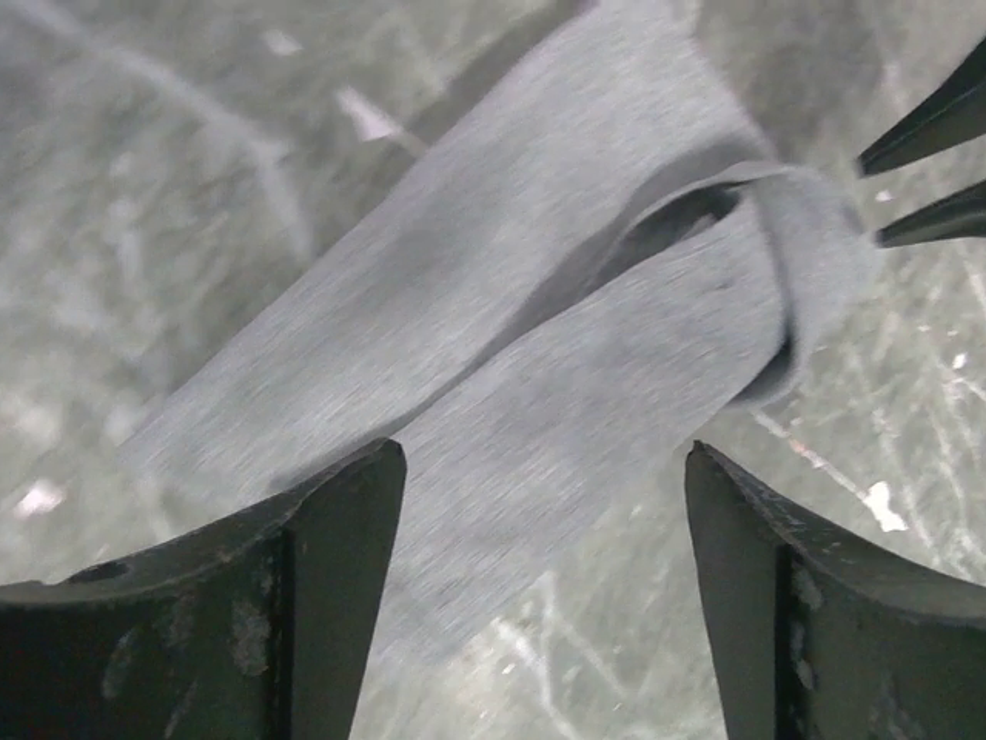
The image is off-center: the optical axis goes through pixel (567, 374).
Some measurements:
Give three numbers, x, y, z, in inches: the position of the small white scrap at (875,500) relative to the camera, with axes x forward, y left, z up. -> 13.0, -6.1, -2.5
